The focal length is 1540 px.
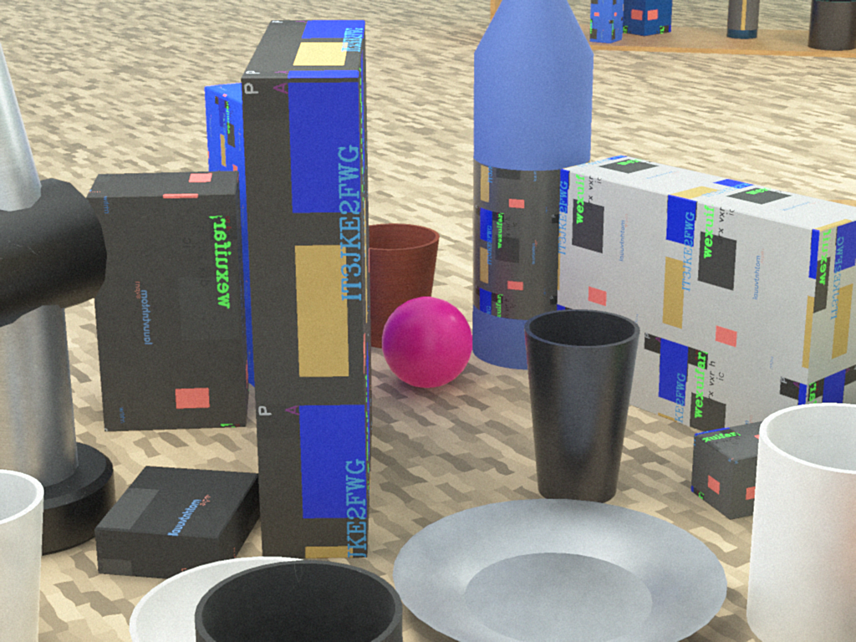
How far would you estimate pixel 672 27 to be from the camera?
107.65 inches

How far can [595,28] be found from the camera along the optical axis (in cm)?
257.2

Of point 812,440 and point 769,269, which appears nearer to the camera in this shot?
point 812,440

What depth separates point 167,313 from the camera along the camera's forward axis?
1.04m

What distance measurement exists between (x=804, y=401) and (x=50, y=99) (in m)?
1.46

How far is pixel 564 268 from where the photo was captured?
1.12 metres

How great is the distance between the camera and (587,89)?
1.12m

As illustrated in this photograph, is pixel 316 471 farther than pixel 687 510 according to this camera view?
No

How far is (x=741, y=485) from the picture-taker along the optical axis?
3.039ft

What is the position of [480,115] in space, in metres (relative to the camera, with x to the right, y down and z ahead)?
(0.038, -0.150, 1.131)

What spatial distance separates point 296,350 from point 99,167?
39.91 inches

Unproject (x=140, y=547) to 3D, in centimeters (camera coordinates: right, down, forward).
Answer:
(-16.1, 12.7, 86.1)

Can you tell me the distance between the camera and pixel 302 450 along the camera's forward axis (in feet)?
2.84

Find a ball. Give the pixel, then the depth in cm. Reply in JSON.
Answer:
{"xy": [427, 342], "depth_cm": 109.8}

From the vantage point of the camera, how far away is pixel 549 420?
0.93m

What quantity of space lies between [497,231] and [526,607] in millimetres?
385

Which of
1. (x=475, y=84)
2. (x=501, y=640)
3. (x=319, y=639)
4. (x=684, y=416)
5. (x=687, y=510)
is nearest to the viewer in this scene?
(x=319, y=639)

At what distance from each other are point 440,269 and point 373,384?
288 mm

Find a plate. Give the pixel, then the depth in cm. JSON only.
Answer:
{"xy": [559, 574], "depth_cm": 86.1}
